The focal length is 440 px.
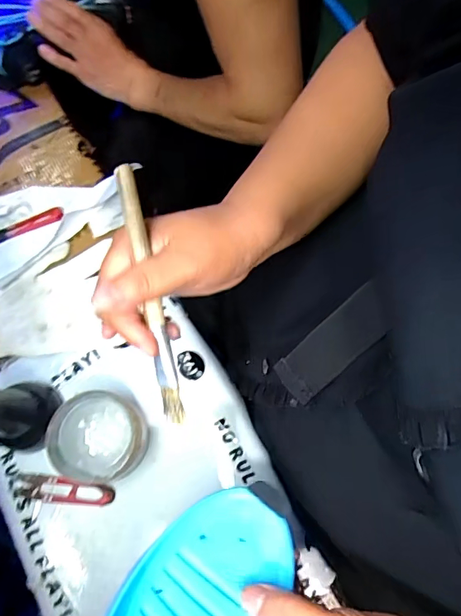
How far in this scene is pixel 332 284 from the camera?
12.22 inches

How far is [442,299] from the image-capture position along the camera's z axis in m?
0.219

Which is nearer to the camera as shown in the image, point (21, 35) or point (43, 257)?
point (43, 257)

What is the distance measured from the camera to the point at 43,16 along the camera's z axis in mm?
586

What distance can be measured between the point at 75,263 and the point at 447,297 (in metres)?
0.424

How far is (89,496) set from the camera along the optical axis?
434 mm

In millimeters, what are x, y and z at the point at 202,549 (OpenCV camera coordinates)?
(-18, 154, 281)

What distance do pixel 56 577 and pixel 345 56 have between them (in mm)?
512

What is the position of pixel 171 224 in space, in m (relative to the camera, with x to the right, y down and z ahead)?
(-0.036, -0.050, 0.268)

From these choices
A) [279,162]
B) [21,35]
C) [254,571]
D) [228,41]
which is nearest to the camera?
[254,571]

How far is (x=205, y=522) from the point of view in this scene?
11.40 inches

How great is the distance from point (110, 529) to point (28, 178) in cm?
43.7

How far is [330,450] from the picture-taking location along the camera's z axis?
320mm

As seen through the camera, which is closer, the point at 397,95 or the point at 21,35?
the point at 397,95

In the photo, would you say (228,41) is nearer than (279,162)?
No

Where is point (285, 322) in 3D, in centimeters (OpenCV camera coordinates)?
(4.2, 1.1, 33.4)

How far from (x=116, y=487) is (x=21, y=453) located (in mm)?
105

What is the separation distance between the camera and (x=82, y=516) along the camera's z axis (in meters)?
0.427

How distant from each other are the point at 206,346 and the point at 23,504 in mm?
238

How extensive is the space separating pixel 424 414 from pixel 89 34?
65.4 centimetres

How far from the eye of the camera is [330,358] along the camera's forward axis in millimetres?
283

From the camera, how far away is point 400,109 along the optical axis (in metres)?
0.240

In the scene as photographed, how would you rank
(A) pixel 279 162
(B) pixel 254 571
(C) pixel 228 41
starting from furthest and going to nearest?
(C) pixel 228 41
(A) pixel 279 162
(B) pixel 254 571
